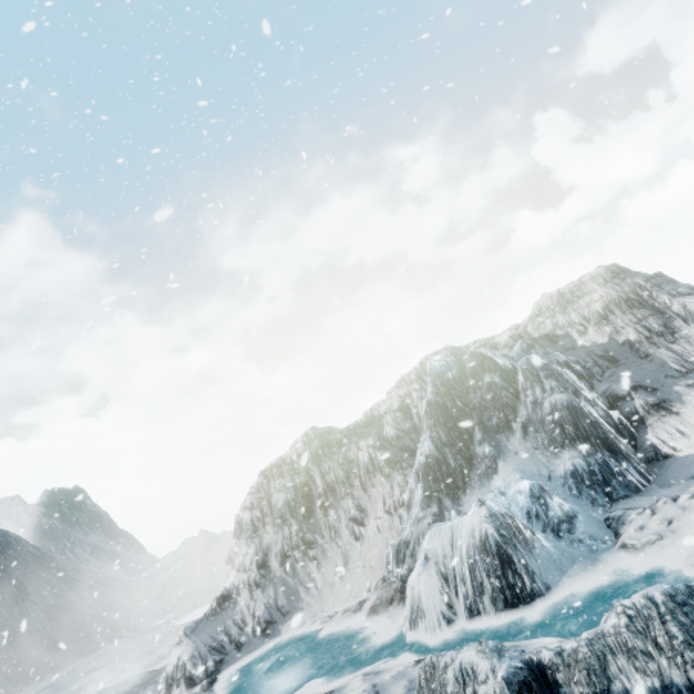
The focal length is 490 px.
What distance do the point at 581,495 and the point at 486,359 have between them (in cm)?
658

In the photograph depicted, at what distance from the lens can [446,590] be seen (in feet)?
30.4

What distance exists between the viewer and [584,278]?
18.0 metres

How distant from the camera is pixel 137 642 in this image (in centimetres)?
2289

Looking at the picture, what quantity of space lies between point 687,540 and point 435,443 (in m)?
7.44

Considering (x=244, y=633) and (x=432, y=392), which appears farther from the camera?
(x=432, y=392)

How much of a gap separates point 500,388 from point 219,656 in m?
11.0

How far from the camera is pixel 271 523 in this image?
17.4 metres

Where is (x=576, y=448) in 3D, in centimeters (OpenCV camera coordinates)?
(554, 247, 1207)

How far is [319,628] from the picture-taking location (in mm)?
12633

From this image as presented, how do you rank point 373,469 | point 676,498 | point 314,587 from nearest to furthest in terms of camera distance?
1. point 676,498
2. point 314,587
3. point 373,469

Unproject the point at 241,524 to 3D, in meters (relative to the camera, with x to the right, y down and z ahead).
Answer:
(-3.93, 6.60, 18.10)

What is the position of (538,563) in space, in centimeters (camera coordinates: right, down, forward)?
(334, 380, 876)

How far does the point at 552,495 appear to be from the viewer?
10539mm

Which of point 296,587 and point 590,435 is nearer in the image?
point 590,435

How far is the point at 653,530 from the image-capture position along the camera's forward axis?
27.5 feet

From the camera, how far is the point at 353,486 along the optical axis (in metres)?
17.4

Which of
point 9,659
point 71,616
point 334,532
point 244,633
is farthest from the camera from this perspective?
point 71,616

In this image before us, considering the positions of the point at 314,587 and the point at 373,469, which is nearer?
the point at 314,587

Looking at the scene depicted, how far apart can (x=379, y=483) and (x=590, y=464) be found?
7431mm

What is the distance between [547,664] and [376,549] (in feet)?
36.7

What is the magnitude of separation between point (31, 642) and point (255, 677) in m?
23.6

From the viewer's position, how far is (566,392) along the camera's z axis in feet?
44.2
